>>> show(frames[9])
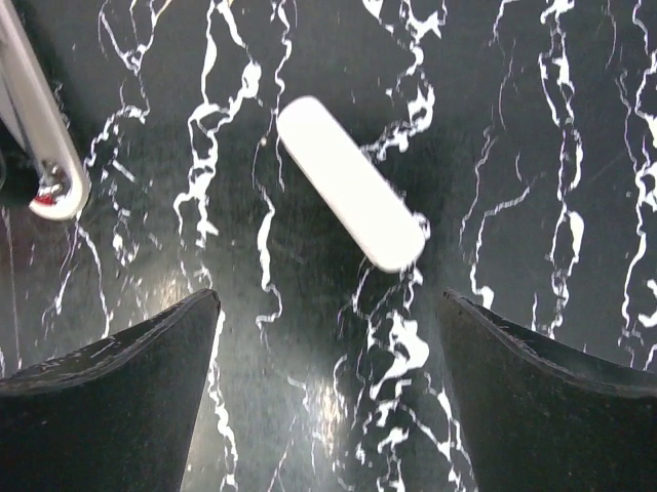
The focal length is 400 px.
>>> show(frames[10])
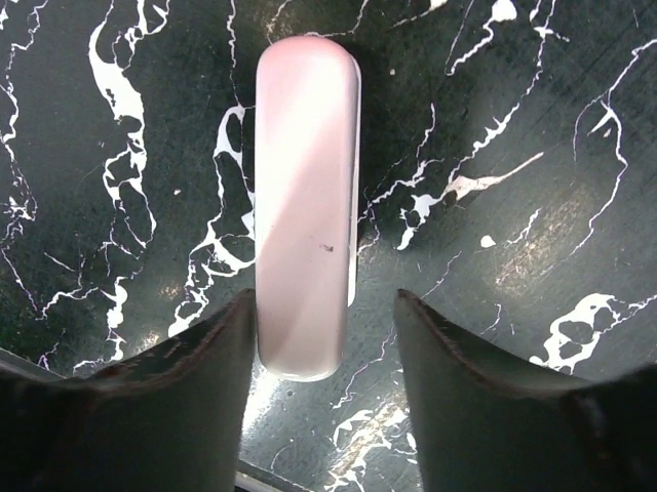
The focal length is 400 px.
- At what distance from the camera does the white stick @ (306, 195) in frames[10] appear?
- 11.5 cm
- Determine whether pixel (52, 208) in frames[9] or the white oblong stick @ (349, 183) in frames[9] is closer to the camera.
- The white oblong stick @ (349, 183) in frames[9]
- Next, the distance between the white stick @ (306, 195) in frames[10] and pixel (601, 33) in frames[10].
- 10.9 cm
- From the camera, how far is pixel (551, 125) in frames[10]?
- 14.1 cm
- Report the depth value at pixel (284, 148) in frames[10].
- 11.3 cm
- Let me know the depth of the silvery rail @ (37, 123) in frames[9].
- 23.4 cm
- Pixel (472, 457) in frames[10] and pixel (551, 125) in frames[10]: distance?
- 12.0 cm
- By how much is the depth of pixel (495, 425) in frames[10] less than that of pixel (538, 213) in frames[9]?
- 19.3 cm
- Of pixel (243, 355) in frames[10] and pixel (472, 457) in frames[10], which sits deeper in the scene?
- Pixel (243, 355) in frames[10]
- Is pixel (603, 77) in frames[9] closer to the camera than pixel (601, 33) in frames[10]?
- No
